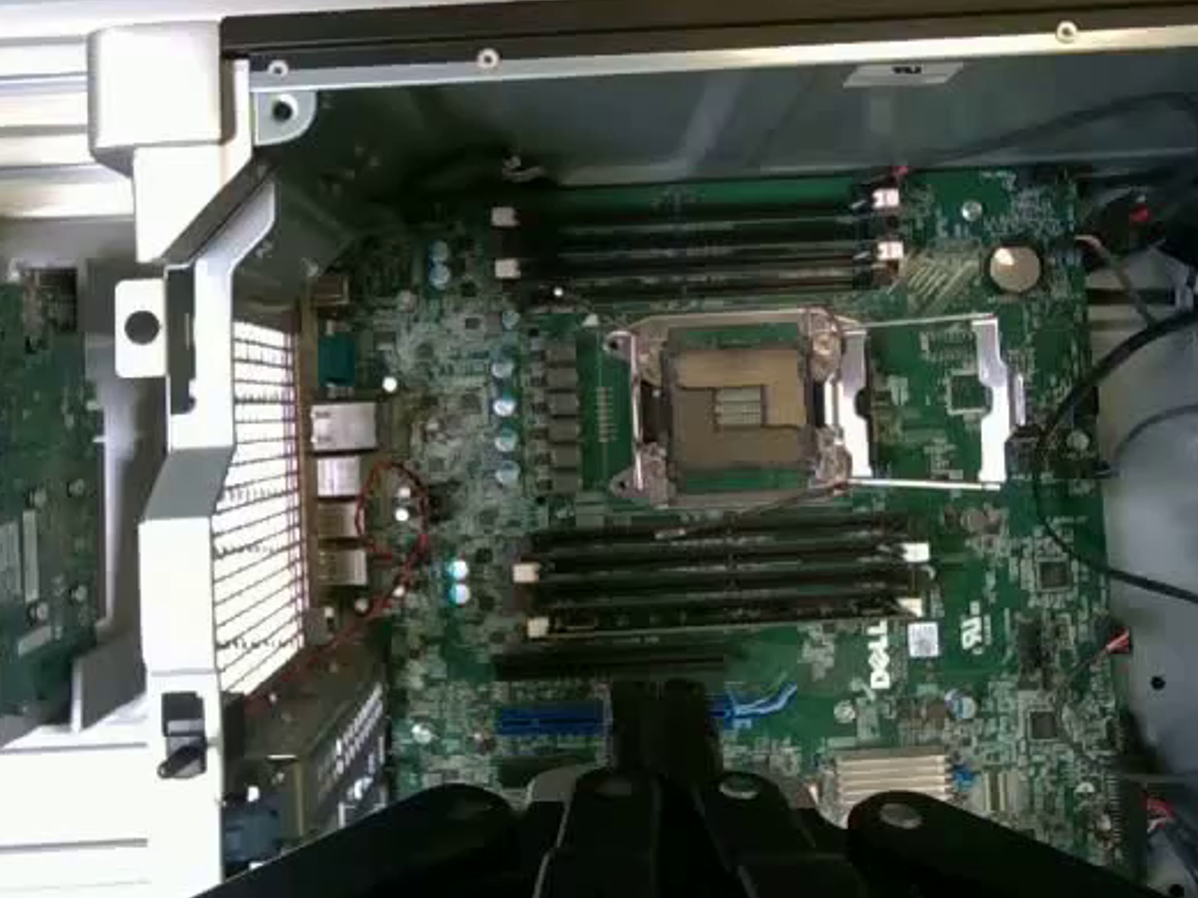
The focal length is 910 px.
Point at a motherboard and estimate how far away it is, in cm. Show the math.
Location: (701, 431)
Opposite edges: (322, 537), (1038, 518)
Size in the image = √((1038 − 322)² + (537 − 518)²) = 716 px
Real size ≈ 27.8 cm
Distance = focal length × real size ÷ size in the image = 910 × 27.8 ÷ 716 = 35.3 cm
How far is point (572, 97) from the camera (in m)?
0.240
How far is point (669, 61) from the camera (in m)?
0.214
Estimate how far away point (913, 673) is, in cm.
35.2
